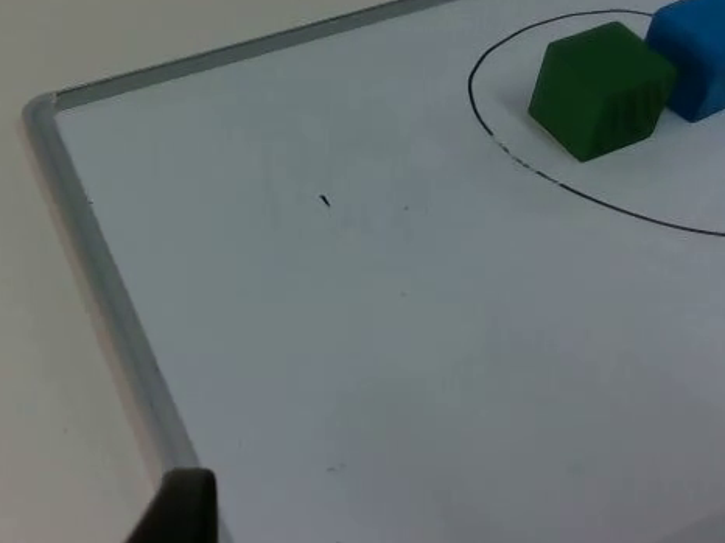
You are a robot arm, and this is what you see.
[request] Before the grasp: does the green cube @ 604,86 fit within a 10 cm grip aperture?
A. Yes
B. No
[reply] A
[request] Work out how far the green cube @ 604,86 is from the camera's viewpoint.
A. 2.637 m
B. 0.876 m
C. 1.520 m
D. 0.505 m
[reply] D
